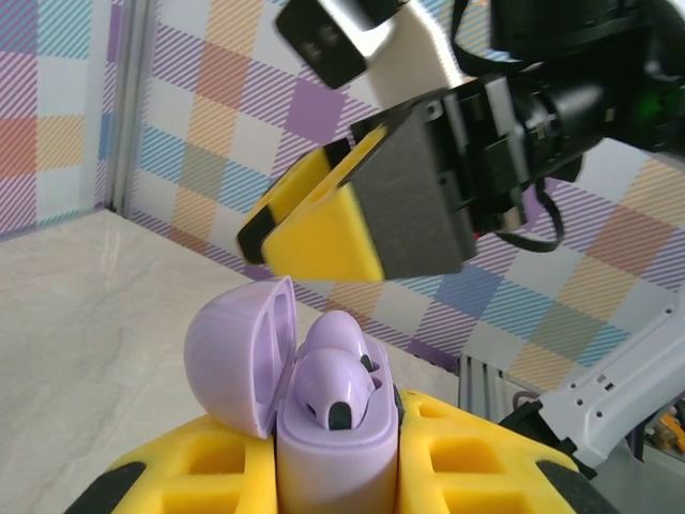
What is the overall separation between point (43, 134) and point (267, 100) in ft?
1.156

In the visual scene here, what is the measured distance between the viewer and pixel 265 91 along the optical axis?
70.6 cm

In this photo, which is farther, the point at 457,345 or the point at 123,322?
the point at 457,345

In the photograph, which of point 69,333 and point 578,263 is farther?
point 578,263

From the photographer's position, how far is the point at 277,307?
0.274 feet

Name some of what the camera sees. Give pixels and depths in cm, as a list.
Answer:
- purple charging case (334,472): 6.0 cm

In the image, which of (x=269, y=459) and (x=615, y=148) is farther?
(x=615, y=148)

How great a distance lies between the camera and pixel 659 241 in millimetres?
618

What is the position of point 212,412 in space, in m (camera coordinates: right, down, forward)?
(-0.020, 0.025, 0.067)

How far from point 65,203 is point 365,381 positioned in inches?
33.07

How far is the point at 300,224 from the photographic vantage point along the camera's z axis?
5.41 inches

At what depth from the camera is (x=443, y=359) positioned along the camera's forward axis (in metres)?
0.780

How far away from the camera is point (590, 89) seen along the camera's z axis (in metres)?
0.203

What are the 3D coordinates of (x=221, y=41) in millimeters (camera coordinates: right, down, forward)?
(-193, -363, 697)

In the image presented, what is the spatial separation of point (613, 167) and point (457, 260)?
0.591 meters

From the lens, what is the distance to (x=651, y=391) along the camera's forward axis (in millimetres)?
365

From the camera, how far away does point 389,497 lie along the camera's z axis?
2.57 inches

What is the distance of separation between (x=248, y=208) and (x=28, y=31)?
1.314 ft
